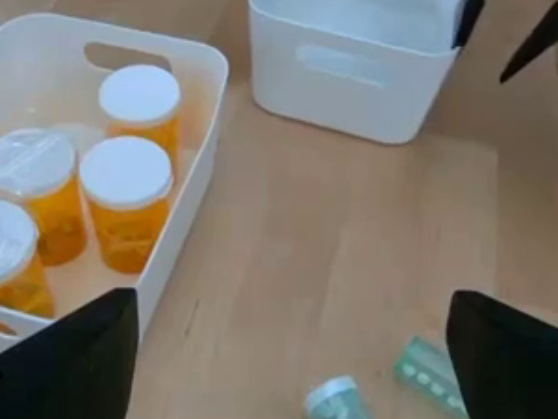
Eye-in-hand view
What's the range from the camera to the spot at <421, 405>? Approximately 12.0 in
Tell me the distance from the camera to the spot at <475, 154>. Approximately 17.2 in
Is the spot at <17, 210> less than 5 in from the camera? No
